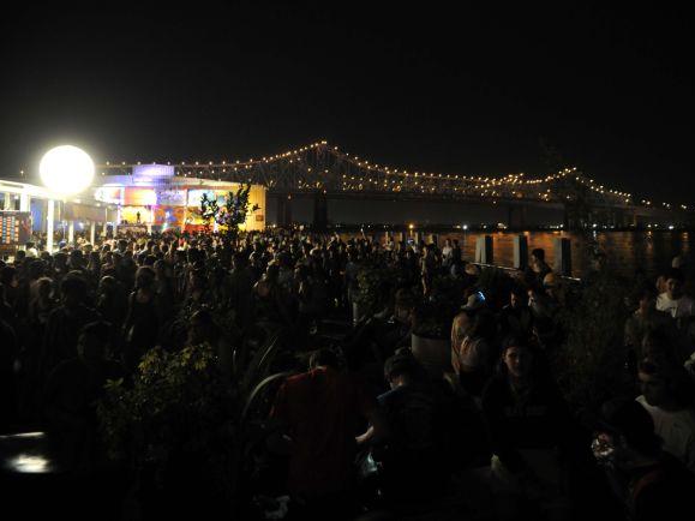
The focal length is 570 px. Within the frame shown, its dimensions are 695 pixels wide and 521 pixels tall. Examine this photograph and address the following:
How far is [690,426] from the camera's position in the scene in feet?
10.5

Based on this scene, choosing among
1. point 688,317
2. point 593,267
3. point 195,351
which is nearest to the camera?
point 195,351

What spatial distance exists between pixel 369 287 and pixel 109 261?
4885 mm

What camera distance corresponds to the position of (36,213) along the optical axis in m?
25.6

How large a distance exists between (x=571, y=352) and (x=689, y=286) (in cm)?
287

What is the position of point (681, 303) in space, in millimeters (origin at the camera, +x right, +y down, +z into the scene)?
(3767, 481, 6448)

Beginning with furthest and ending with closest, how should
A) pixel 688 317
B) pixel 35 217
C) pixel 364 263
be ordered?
pixel 35 217, pixel 364 263, pixel 688 317

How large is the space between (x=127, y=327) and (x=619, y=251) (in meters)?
63.7

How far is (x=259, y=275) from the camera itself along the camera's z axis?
33.7 ft

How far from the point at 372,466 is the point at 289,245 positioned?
14.0m

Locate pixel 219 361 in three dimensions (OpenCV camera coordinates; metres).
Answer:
(-0.83, 0.65, 3.64)

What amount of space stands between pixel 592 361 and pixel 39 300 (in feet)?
19.0

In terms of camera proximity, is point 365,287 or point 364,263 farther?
point 364,263

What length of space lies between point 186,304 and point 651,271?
1461 inches

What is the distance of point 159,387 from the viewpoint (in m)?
2.75

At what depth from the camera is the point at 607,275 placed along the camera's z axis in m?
6.15

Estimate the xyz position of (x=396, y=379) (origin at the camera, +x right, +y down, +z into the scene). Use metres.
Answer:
(0.33, 0.80, 3.78)

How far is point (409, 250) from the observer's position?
1501 centimetres

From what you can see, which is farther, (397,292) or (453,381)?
(397,292)

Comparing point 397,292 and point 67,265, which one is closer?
point 397,292

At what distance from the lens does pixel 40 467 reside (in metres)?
2.97

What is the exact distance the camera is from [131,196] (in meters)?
37.7

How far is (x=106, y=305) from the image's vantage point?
21.6ft
